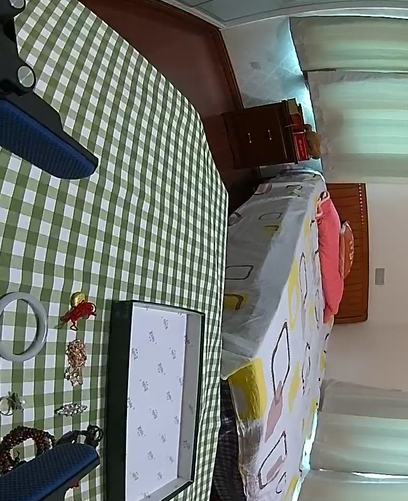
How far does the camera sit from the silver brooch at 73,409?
31.6 cm
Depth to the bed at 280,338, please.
95.6 cm
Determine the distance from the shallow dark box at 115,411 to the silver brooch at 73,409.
6.5 cm
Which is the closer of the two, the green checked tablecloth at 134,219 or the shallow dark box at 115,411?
the shallow dark box
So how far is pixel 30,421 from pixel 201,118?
195.3 cm
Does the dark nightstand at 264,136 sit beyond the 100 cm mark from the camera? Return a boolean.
true
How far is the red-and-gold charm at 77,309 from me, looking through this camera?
34.2 cm
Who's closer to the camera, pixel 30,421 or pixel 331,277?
pixel 30,421
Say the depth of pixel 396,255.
252.0 cm
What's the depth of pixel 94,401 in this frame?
35.6 cm
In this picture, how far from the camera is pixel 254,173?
259.1 cm
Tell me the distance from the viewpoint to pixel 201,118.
192.2 cm
